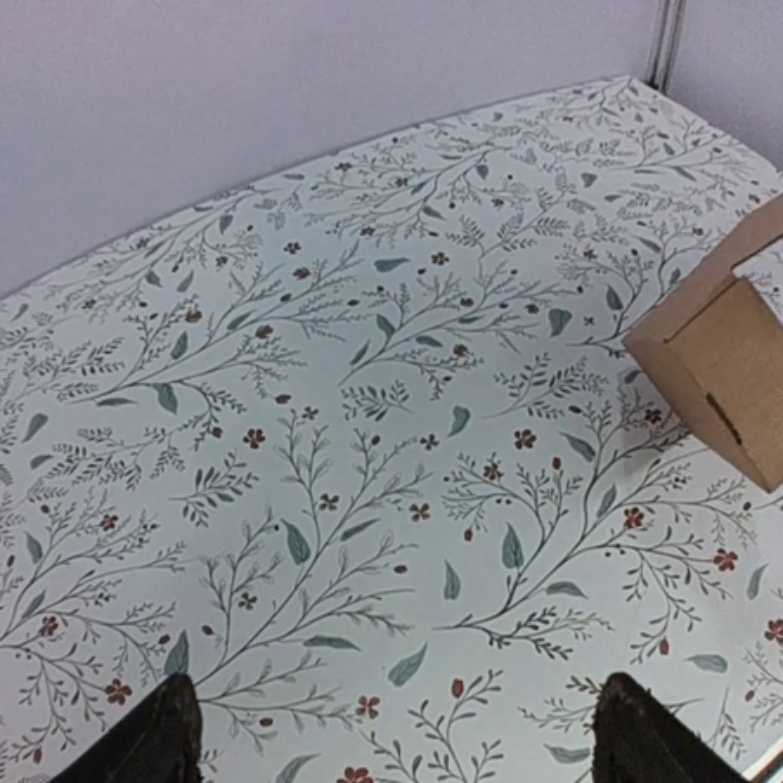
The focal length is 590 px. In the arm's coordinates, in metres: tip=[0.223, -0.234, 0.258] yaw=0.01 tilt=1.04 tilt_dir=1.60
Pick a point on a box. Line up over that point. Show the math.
Box: pixel (731, 371)
Going straight down, the gripper lands at: (412, 749)
Offset right in the picture ≈ 0.155 m
Offset up in the picture ≈ 0.147 m
Picture right, in the arm's axes = (cos(yaw), sin(yaw)) = (cos(0.01), sin(0.01)) = (1.000, 0.010)
Picture up, in the arm's axes = (-sin(yaw), cos(yaw)) = (-0.010, 1.000)
Move = offset right · picture right + offset up · picture up = 0.155 · (1.000, 0.010) + 0.147 · (-0.010, 1.000) = (0.154, 0.149) m
Target = tip + move = (0.223, -0.234) + (0.154, 0.149) = (0.377, -0.085) m
Distance to move = √(0.154² + 0.149²) = 0.214 m
Lined up before moving (within 0.02 m)? 0.214 ≥ 0.02, so no
